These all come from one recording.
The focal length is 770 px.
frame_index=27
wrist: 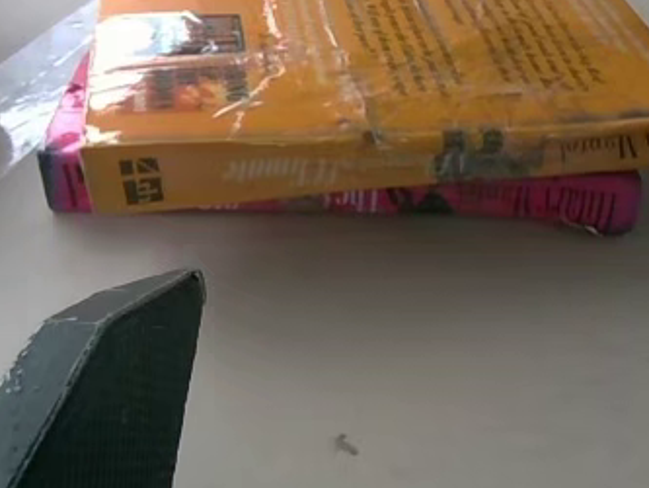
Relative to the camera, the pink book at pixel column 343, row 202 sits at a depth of 0.26 metres.
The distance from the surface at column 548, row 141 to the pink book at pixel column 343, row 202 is 0.07 metres.
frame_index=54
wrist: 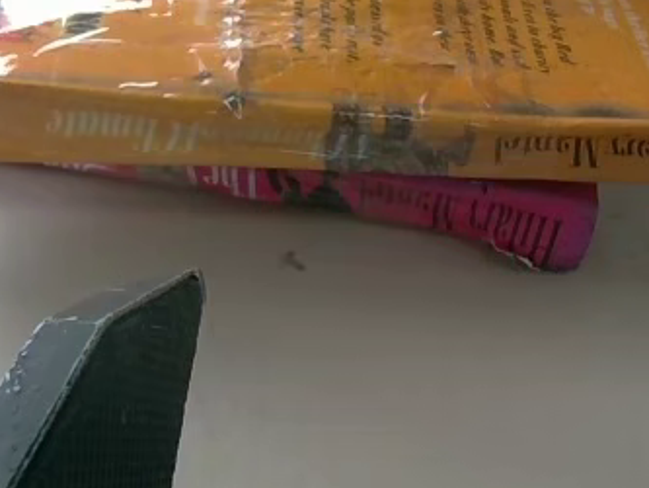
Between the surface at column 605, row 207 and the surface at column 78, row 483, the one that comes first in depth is the surface at column 78, row 483.
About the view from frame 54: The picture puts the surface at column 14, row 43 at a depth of 0.20 metres.
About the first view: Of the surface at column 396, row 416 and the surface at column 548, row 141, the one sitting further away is the surface at column 548, row 141.
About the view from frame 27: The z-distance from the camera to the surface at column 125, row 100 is 0.25 metres.
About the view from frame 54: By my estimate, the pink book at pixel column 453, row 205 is 0.21 metres from the camera.
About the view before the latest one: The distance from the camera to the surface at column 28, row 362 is 0.07 metres.
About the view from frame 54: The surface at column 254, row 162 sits 0.20 metres from the camera.
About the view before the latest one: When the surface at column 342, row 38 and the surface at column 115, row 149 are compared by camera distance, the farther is the surface at column 342, row 38.
